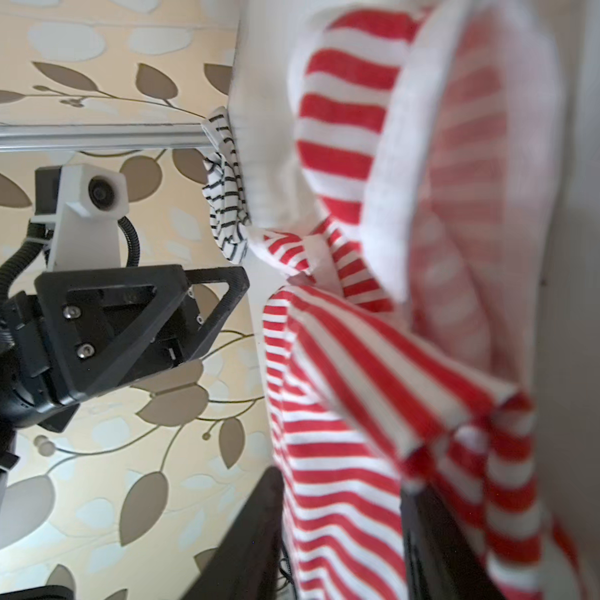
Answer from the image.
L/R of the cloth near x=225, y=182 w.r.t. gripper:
left
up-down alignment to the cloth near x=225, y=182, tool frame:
up by 0.8 centimetres
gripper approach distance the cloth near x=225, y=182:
40.9 centimetres
